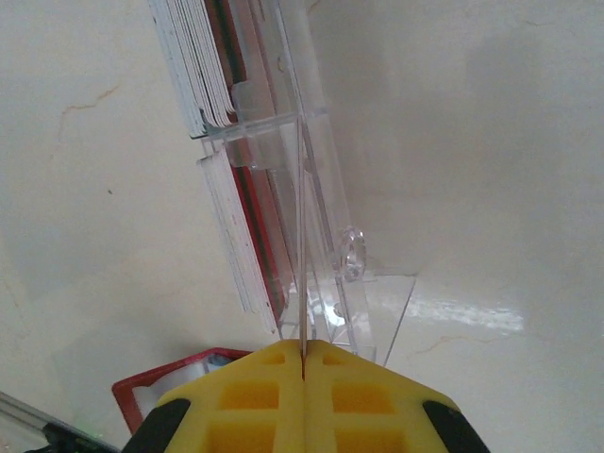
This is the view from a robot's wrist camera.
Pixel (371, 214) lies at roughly 20.8 centimeters from the camera.
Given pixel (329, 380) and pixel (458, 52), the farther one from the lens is pixel (458, 52).
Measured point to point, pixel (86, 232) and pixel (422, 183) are 29.5 centimeters apart.
